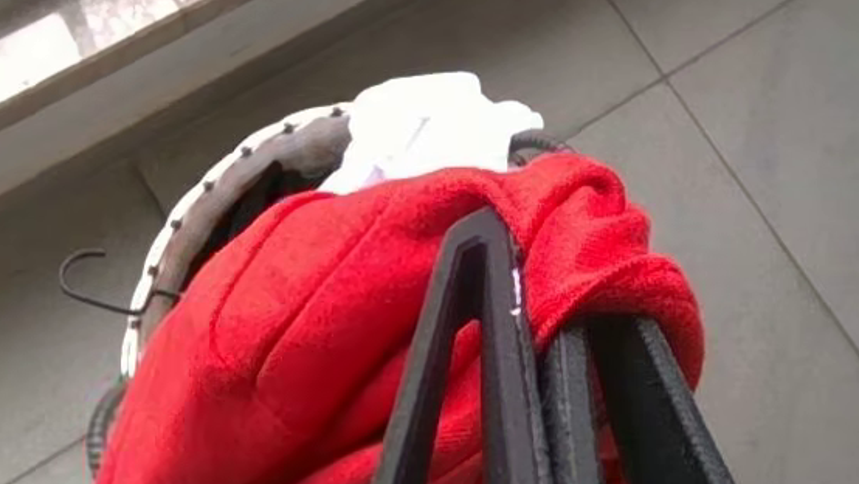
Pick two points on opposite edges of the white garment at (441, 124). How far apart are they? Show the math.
Physical span ~ 15.1 cm
Opposite edges: (351, 138), (535, 111)
Span in pixels = sqrt((535 - 351)**2 + (138 - 111)**2) = 186 px
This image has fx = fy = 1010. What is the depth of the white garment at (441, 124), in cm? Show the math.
Depth = focal length * physical span / span in pixels = 1010 * 15.1 / 186 = 82.0 cm
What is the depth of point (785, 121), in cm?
128.5
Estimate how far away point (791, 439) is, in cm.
121.7
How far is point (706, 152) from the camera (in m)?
1.25
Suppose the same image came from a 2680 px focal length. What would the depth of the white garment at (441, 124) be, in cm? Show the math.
Depth = focal length * physical span / span in pixels = 2680 * 15.1 / 186 = 217.6 cm
